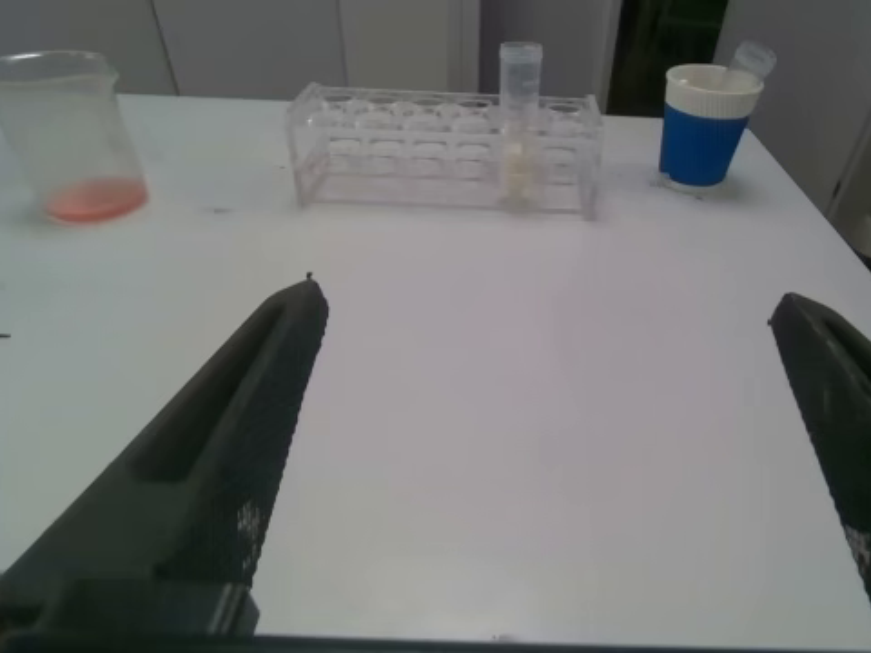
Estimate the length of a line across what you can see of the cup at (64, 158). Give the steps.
True size ≈ 12.0 cm
Edge pixels: (38, 53), (81, 221)
Apparent size = √((81 - 38)² + (221 - 53)²) = 173 px
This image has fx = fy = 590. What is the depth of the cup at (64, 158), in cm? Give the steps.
Depth = focal length × true size / apparent size = 590 × 12.0 / 173 = 40.9 cm
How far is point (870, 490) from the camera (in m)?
0.089
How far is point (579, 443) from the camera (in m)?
0.291
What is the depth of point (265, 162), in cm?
53.2
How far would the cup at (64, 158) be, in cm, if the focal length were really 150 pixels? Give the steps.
Depth = focal length × true size / apparent size = 150 × 12.0 / 173 = 10.4 cm
